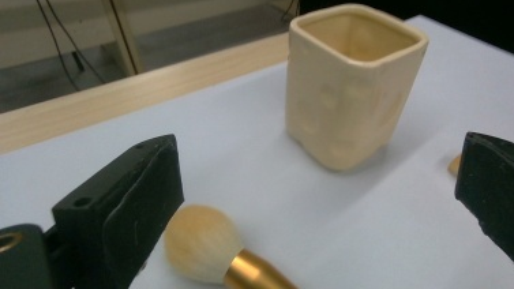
Could you tell me the width of the cup? About 10.0 cm.
If I drew a straight line from the cup near (x=351, y=85) to the brush near (x=205, y=248), how long would it be? About 13.2 cm.
How far back from the lens is the brush? About 16.7 cm.
